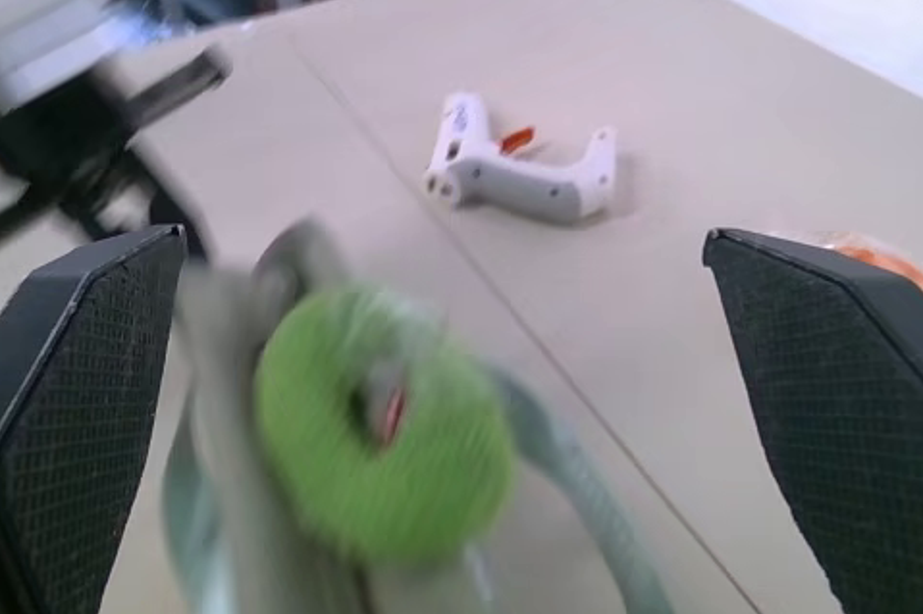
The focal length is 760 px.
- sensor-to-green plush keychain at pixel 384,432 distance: 0.193 metres
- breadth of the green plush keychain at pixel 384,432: 0.074 metres
